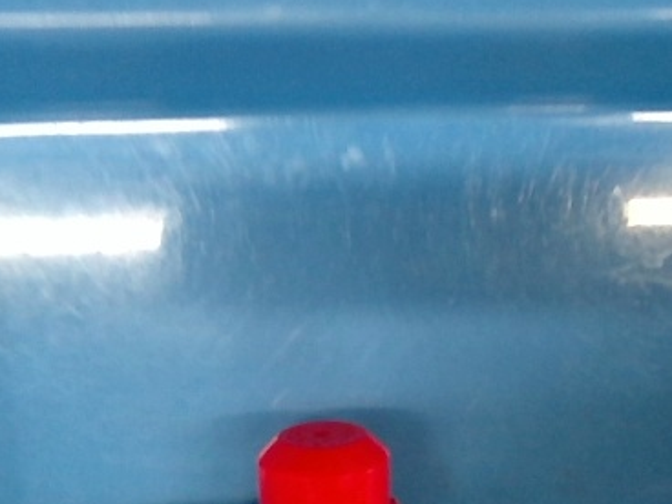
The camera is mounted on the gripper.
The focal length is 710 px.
Input: Does this frame include the blue tray? (Y/N)
Output: Y
Input: From where this photo was taken, how far away is the spot at pixel column 139, row 289? Tell me briefly.
Output: Maybe 16.1 cm.
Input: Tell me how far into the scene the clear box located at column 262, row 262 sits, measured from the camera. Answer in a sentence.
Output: I don't see any clear box in this image.
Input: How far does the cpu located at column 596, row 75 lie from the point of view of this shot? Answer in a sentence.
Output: This photo doesn't show any cpu.
Input: Between the spot at pixel column 21, row 448 and the spot at pixel column 537, row 181, what's the distance? Tell me briefly.
Output: Estimated: 13.3 cm.
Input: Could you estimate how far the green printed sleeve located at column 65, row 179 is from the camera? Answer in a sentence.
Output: I don't see a green printed sleeve.
